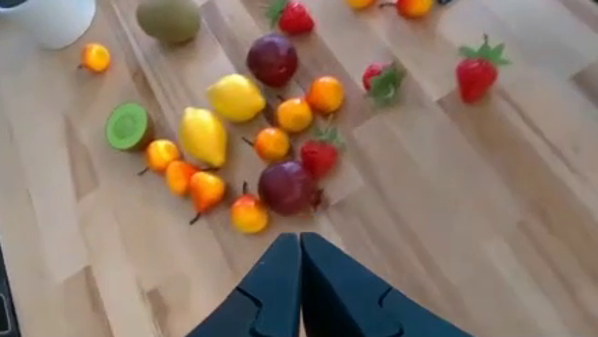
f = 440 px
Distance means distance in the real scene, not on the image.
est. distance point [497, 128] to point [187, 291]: 0.295 meters
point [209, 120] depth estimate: 0.401 meters
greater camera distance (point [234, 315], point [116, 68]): point [116, 68]
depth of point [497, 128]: 0.370 meters
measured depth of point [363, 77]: 0.388 meters
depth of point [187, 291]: 0.387 meters
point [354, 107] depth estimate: 0.407 meters
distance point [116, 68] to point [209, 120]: 0.174 meters
